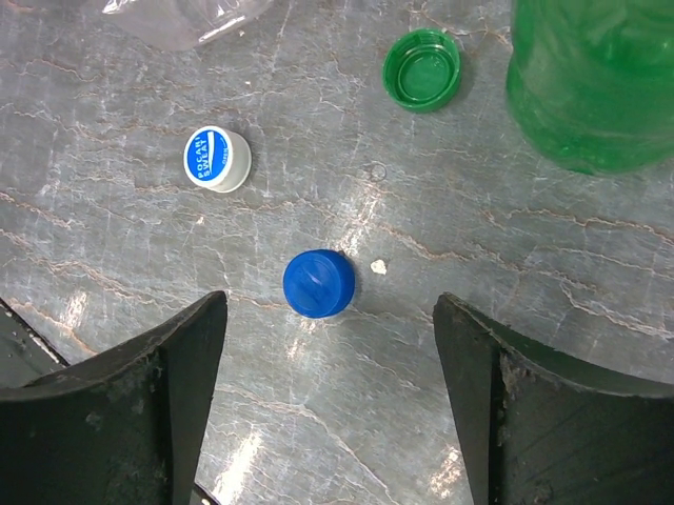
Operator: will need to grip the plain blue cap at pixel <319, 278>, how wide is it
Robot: 3.1 centimeters
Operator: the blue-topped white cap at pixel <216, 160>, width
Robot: 3.2 centimeters
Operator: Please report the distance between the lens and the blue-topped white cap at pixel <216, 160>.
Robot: 19.2 centimeters
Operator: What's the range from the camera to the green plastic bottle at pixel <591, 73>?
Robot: 7.7 centimeters
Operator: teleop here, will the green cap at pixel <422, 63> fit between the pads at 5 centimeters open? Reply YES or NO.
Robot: YES
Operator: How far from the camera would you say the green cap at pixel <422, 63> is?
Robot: 16.9 centimeters
